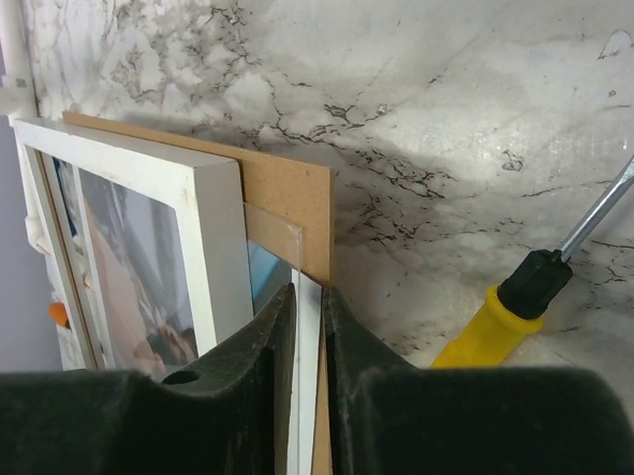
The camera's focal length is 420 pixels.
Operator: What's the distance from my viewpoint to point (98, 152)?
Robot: 23 centimetres
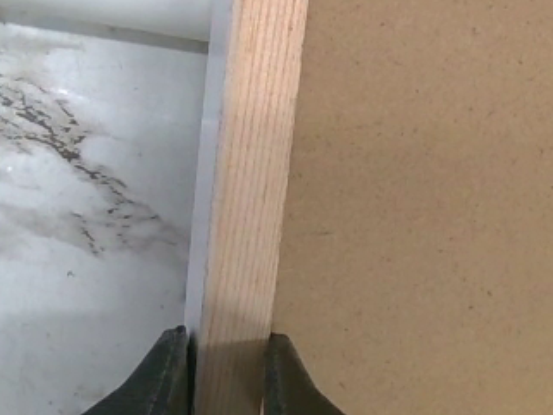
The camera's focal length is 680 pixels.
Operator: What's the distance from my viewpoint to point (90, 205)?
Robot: 17 centimetres
